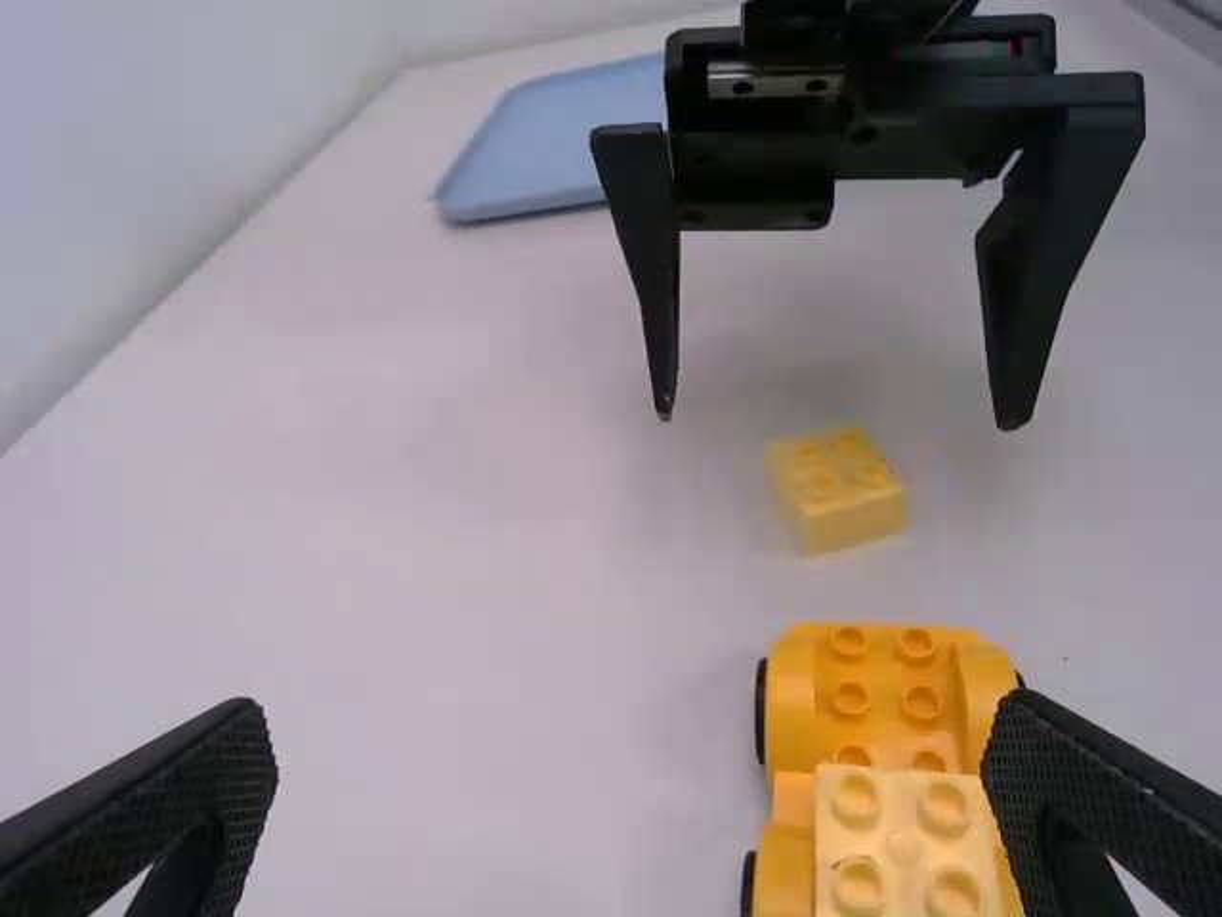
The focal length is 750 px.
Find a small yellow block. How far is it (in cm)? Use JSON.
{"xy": [837, 488], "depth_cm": 23.3}
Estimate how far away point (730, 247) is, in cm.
39.9
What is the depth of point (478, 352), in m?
0.371
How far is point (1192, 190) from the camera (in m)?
0.353
